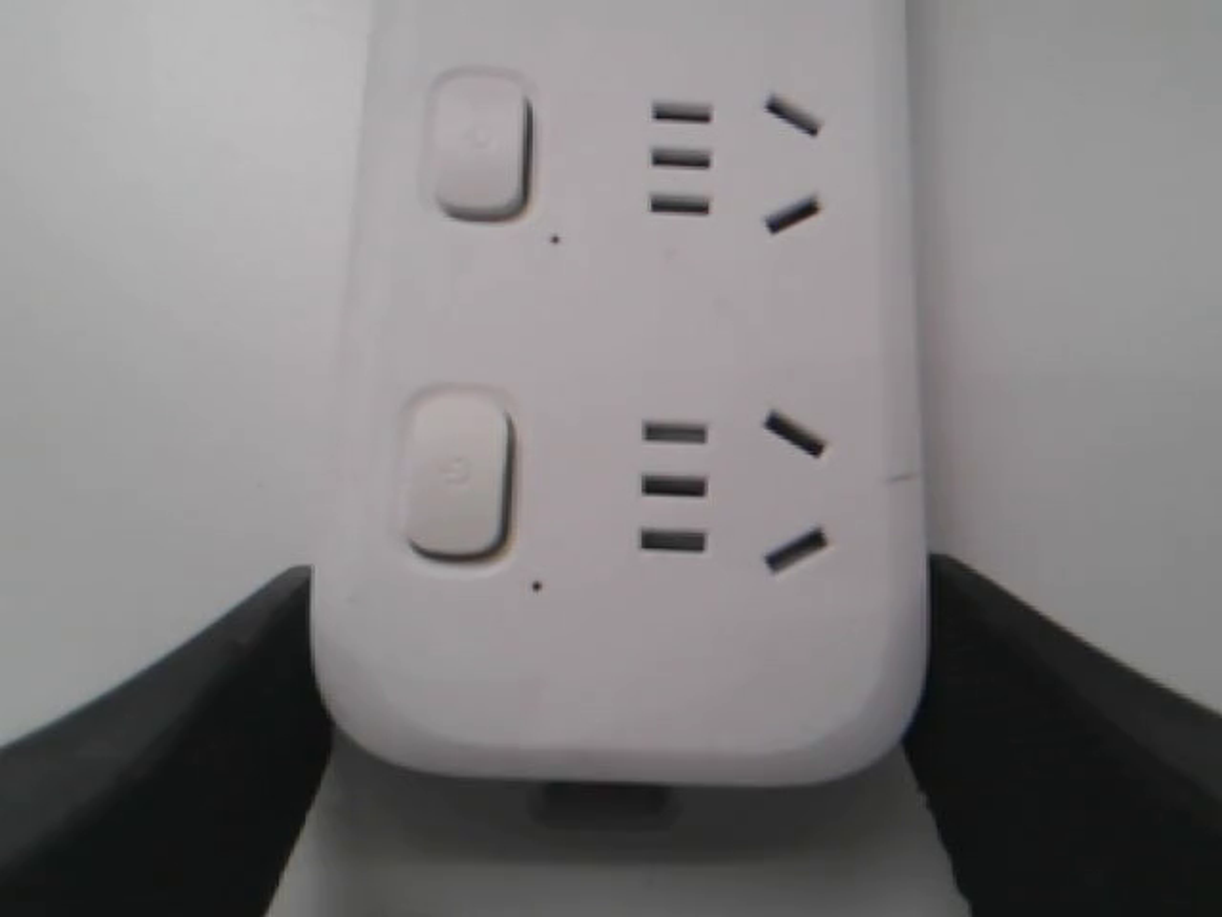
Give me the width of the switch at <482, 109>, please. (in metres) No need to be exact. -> 0.01 metres
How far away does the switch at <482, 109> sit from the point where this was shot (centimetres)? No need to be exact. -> 12 centimetres
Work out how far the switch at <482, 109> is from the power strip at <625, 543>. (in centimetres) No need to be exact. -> 6 centimetres
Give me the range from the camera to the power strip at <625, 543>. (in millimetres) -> 102 millimetres
